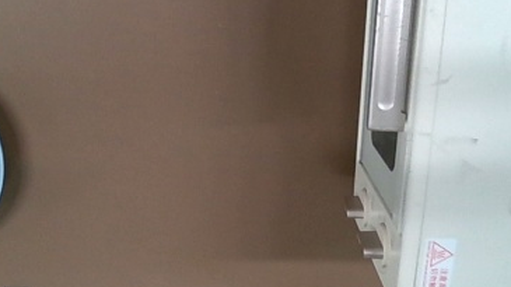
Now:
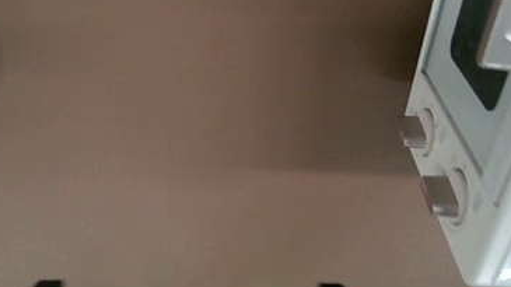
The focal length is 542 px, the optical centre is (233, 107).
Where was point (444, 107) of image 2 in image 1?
[372, 181]
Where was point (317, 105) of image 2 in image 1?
[284, 199]
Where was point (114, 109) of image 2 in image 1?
[120, 209]
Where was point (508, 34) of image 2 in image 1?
[380, 104]
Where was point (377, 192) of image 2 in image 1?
[344, 278]
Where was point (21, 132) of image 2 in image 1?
[43, 231]
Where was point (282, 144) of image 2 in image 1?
[258, 236]
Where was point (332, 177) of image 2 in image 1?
[304, 265]
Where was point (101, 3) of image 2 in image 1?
[112, 121]
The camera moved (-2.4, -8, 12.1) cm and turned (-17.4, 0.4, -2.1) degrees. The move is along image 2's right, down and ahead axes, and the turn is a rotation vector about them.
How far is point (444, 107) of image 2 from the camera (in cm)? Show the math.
Match in image 1: (372, 181)
Lens distortion: small
With the camera's turn undone = (372, 181) rotated by (17.4, -0.4, 2.1) degrees = (369, 20)
Disparity in y = 20 − 107 = -87 px
Pixels from centre = 20 − 107 = -87 px
Depth = (focal length × move down − pixels from centre × move ahead) ÷ disparity = (542 × (-8) − (-87) × 12.1) ÷ (-87) = (-4336 − (-1052.7)) ÷ (-87) = -3283.3 ÷ (-87) = 37.7 cm
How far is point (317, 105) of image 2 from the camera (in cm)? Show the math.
Match in image 1: (284, 199)
Lens distortion: small
With the camera's turn undone = (284, 199) rotated by (17.4, -0.4, 2.1) degrees = (280, 35)
Disparity in y = 35 − 105 = -70 px
Pixels from centre = 35 − 107 = -72 px
Depth = (focal length × move down − pixels from centre × move ahead) ÷ disparity = (542 × (-8) − (-72) × 12.1) ÷ (-70) = (-4336 − (-871.2)) ÷ (-70) = -3464.8 ÷ (-70) = 49.5 cm
